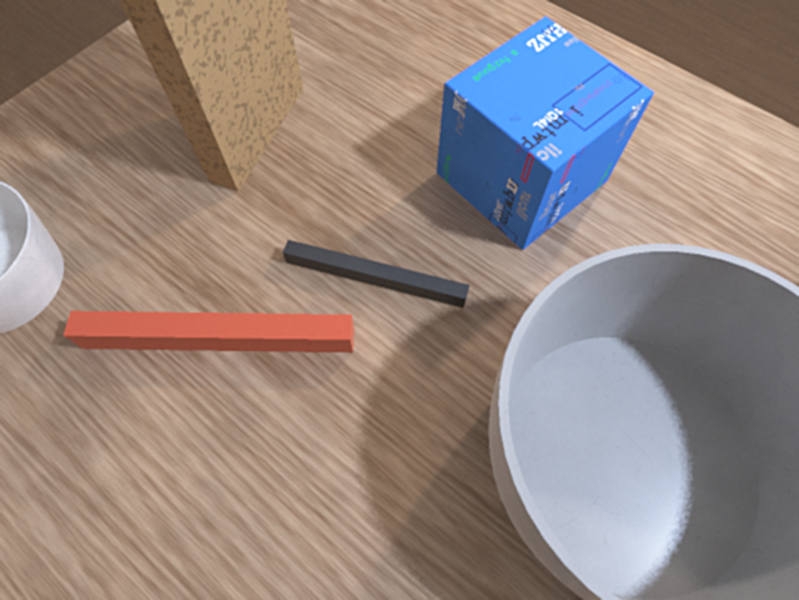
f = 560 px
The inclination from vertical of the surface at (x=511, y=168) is 0 deg.
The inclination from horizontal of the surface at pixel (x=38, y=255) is 83 deg.
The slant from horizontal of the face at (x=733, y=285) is 88 deg.
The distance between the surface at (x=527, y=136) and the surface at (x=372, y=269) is 5.1 inches.
